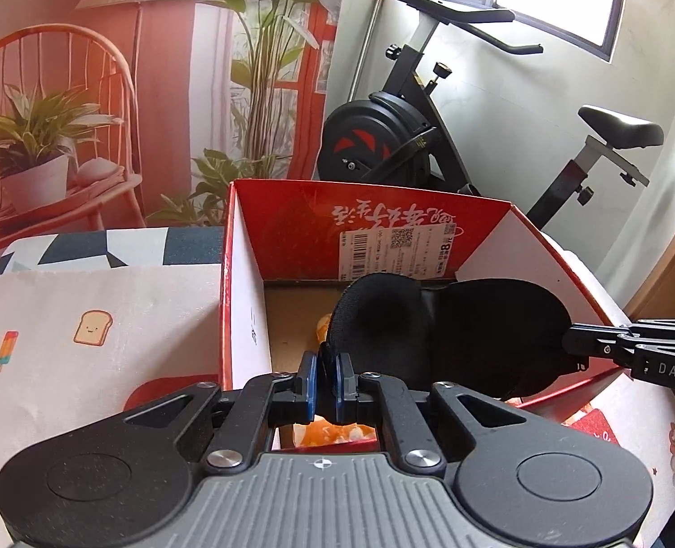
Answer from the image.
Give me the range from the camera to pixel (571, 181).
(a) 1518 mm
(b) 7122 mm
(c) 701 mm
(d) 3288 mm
c
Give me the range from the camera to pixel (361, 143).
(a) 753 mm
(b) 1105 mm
b
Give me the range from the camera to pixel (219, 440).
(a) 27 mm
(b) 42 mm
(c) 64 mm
c
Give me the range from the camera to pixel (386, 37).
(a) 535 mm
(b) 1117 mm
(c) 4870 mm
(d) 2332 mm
b
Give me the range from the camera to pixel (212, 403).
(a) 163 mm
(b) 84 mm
b
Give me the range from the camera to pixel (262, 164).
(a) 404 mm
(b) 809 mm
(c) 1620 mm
b
